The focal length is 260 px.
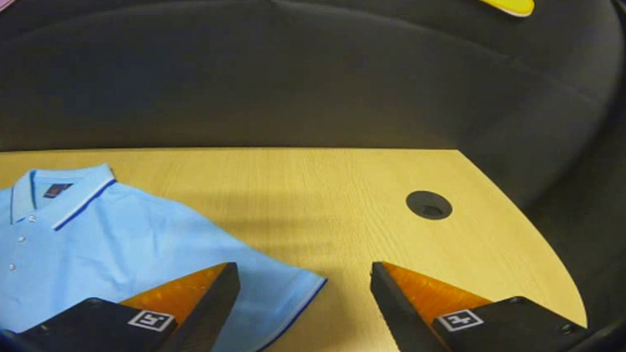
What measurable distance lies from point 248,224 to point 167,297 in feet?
0.44

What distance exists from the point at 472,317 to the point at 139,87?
35.6 centimetres

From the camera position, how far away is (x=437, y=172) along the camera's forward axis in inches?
12.71

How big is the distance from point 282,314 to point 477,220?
242 mm

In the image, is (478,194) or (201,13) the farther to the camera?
(478,194)

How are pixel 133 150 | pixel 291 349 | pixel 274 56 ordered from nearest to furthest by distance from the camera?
pixel 291 349 → pixel 274 56 → pixel 133 150

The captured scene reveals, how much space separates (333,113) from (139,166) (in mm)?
263

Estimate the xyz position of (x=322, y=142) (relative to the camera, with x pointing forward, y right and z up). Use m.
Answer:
(0.346, 0.013, 0.053)

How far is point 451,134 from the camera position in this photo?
36.2 cm

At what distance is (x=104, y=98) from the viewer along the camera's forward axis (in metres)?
0.21

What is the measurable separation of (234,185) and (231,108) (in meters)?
0.10

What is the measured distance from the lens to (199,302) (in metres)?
0.09

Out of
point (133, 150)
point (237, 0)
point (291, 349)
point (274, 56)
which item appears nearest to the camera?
point (291, 349)

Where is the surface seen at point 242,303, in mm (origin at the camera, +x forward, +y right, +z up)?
(154, -50, -104)

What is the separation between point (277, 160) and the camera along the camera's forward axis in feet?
1.01

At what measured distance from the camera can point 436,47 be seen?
23.0 cm

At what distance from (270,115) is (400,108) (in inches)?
6.66

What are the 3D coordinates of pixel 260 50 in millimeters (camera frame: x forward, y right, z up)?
(223, -52, 145)

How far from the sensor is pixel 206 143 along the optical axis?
316 millimetres

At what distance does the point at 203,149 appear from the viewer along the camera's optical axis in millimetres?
310

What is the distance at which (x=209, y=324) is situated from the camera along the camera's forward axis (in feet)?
0.28

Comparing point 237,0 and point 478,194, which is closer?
point 237,0

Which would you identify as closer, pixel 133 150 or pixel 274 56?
pixel 274 56
